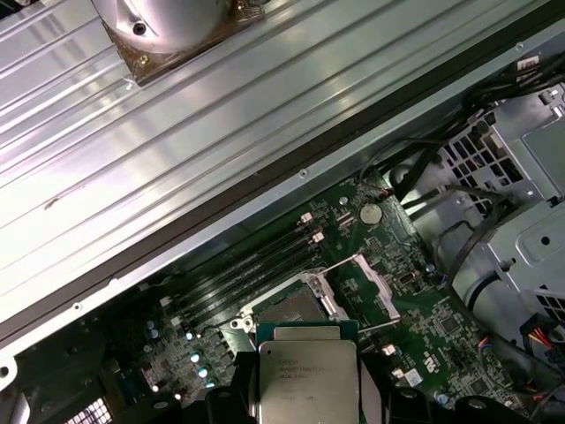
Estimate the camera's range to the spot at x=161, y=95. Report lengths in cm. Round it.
38 cm
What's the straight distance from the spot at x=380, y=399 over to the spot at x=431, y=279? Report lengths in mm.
235 mm
